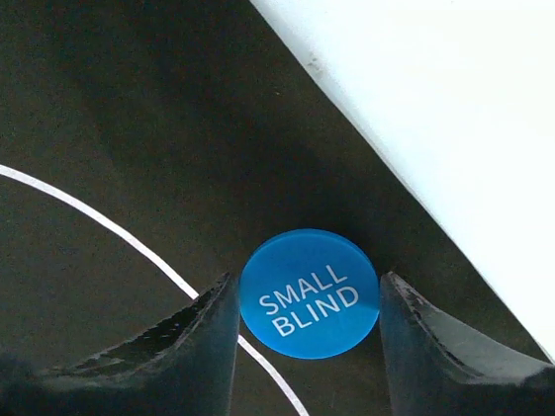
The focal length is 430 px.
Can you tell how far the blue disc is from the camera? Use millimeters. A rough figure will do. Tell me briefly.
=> Approximately 151 millimetres.
